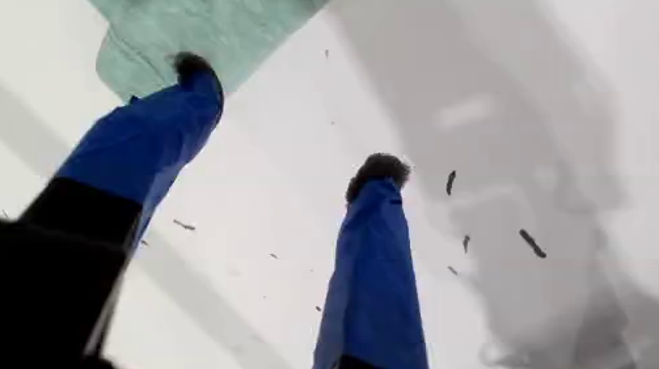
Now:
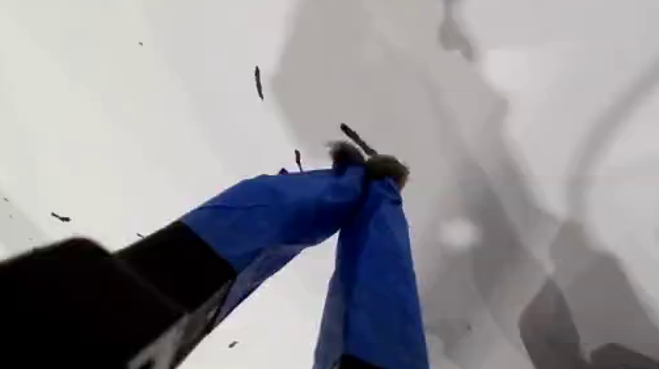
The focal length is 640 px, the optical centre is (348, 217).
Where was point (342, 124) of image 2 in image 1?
[521, 230]
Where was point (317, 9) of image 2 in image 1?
[534, 143]
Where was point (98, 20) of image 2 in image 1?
[281, 90]
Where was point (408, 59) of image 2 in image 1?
[610, 200]
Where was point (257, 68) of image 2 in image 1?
[453, 172]
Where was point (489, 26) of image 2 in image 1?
out of view
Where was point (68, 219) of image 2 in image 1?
[191, 228]
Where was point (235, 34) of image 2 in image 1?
[436, 139]
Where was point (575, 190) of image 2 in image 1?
out of view
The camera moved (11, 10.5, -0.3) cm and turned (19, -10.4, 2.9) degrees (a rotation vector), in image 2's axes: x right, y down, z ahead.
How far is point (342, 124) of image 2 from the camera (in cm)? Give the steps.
In image 1: (521, 230)
Lens distortion: small
Without the rotation = (521, 230) rotated by (-19, 10.4, -2.9) degrees = (677, 448)
Disparity in x = 677 - 342 = 335 px
Pixels from centre = 677 - 348 = 329 px
Depth = (focal length * move right - pixels from centre * move ahead) / disparity = (640 * 11 - 329 * (-0.3)) / 335 = (7040 - (-98.7)) / 335 = 7138.7 / 335 = 21.3 cm
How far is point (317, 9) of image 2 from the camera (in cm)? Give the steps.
In image 1: (534, 143)
Lens distortion: small
Without the rotation = (534, 143) rotated by (-19, 10.4, -2.9) degrees = (675, 347)
Disparity in x = 675 - 317 = 358 px
Pixels from centre = 675 - 348 = 327 px
Depth = (focal length * move right - pixels from centre * move ahead) / disparity = (640 * 11 - 327 * (-0.3)) / 358 = (7040 - (-98.1)) / 358 = 7138.1 / 358 = 19.9 cm
